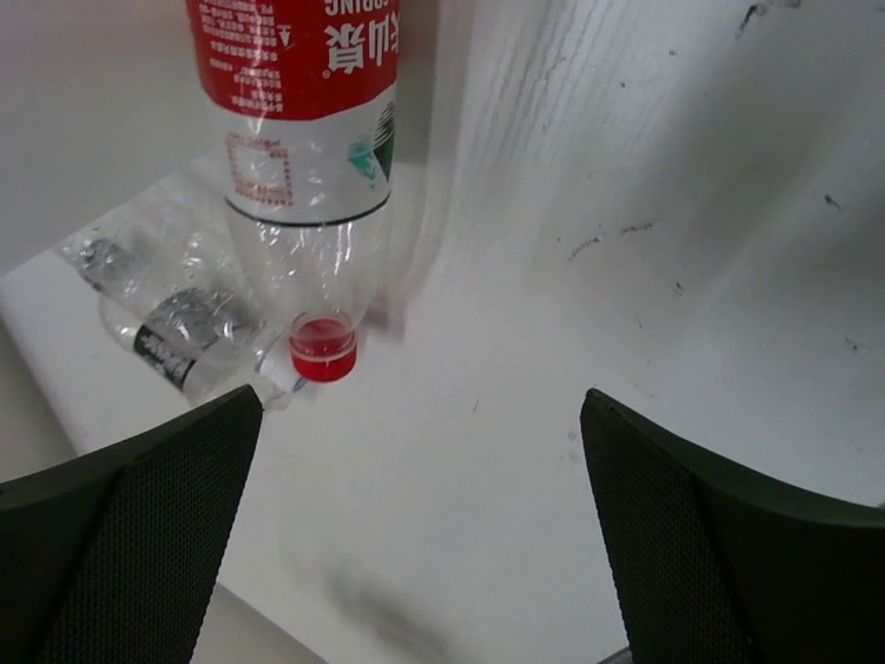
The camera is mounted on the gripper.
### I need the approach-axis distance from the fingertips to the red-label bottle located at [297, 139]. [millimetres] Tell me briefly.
68 millimetres along the approach axis.

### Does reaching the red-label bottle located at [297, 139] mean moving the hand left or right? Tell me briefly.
My answer: left.

